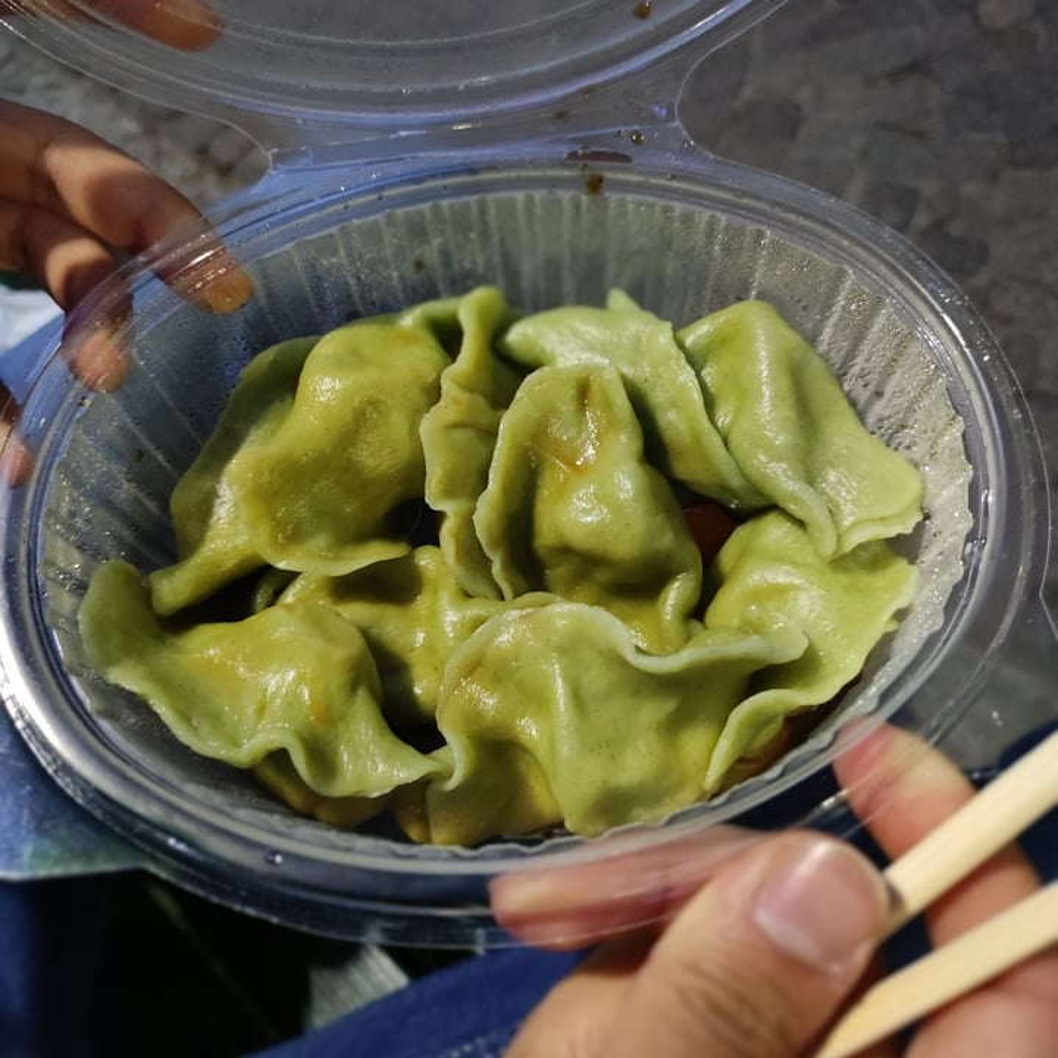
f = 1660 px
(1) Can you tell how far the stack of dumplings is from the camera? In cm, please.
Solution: About 30.0 cm from the camera.
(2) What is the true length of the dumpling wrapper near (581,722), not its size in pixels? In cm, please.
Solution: Roughly 6.8 cm at its longest.
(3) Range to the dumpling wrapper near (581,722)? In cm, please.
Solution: Somewhere near 27.5 cm.
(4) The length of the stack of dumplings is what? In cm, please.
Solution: That's around 15.0 cm.
